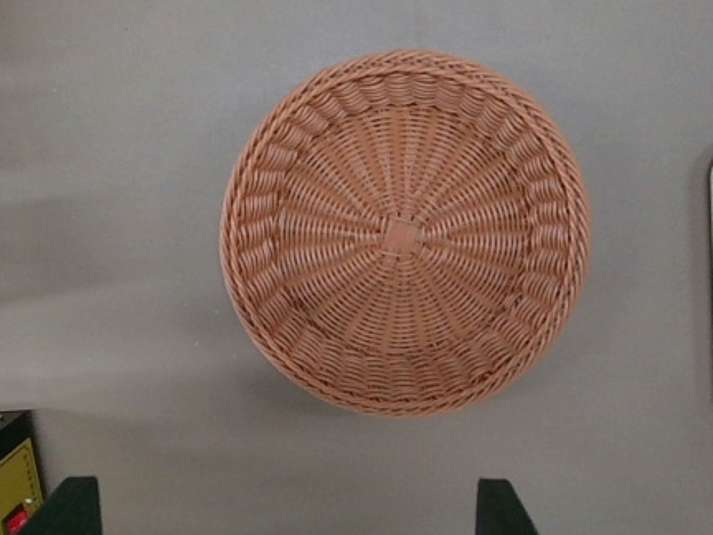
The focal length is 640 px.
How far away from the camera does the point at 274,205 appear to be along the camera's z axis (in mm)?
545

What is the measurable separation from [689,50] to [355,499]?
1.616 feet

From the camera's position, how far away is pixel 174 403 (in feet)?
1.96

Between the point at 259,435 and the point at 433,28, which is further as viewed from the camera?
the point at 259,435

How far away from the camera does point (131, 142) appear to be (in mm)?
557

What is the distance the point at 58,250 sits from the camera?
22.58 inches

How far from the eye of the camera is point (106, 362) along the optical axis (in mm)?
591

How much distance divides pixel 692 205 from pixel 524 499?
307 millimetres

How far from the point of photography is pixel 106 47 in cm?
54.4

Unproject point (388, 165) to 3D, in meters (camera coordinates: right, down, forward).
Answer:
(0.027, -0.085, 0.543)

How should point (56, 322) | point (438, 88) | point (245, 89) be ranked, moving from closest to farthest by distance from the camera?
point (438, 88) < point (245, 89) < point (56, 322)

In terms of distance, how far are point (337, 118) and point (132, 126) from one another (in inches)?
7.11

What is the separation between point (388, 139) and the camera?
53.9 cm

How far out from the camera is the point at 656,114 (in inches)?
21.48

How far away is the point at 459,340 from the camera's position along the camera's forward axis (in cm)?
56.3

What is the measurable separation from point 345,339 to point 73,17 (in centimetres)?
36.2

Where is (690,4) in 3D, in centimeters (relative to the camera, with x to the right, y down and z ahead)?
(27.2, -21.5, 53.1)

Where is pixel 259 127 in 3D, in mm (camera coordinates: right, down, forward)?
(-75, -108, 497)

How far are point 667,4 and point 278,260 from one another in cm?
38.5

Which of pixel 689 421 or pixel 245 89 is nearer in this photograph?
pixel 245 89

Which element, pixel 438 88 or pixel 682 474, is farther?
pixel 682 474

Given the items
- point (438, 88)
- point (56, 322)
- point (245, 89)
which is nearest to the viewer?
point (438, 88)

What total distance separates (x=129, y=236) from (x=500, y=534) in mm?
510
